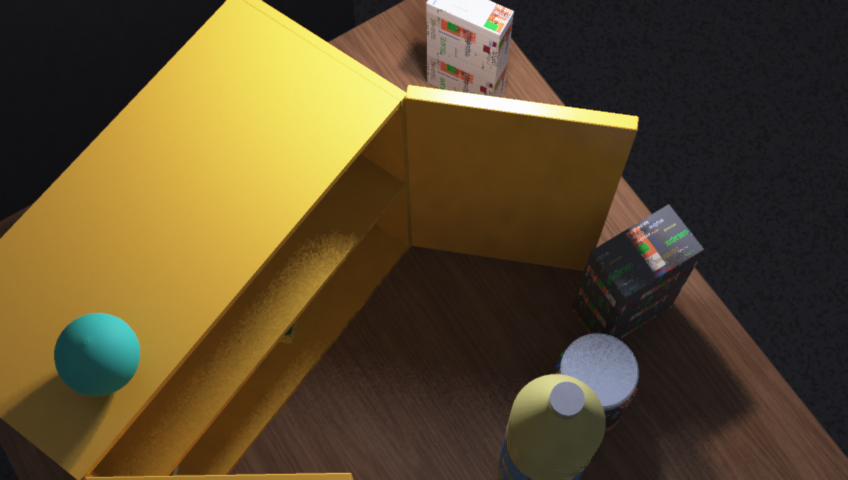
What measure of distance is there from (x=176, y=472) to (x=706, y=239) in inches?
54.48

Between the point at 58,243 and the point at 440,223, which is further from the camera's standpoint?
the point at 440,223

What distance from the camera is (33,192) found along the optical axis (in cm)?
200.7

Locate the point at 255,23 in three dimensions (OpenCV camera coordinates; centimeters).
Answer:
(-16.0, -20.5, 106.6)

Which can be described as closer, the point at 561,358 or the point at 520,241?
the point at 561,358

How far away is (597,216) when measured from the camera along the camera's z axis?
3.936 feet

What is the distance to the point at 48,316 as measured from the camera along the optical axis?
0.953 metres

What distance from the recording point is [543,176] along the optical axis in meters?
1.134

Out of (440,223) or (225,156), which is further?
(440,223)

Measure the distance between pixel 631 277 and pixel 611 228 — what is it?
0.225 metres

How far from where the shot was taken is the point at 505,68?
1387 millimetres

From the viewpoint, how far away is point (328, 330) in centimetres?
131.2

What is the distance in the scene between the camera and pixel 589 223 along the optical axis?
1.219 metres

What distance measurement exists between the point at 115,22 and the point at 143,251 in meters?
0.893

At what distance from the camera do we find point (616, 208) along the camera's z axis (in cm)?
138.0

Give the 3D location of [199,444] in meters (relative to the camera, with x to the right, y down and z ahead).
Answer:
(-0.252, 0.229, 1.261)

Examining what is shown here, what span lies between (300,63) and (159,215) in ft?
0.637
